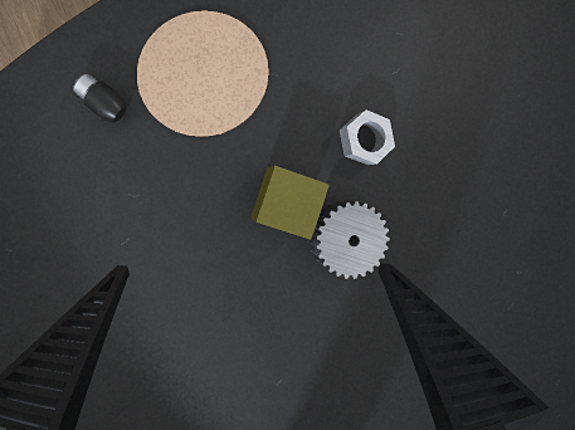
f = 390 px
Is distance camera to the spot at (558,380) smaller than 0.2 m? No.
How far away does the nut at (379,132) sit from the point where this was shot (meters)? About 0.259 m.
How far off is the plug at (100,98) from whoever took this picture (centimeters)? About 21.2 cm.
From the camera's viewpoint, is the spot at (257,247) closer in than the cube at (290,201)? No.
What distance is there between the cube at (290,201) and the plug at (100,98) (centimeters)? About 13.5 cm.
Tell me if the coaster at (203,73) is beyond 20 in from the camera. No.
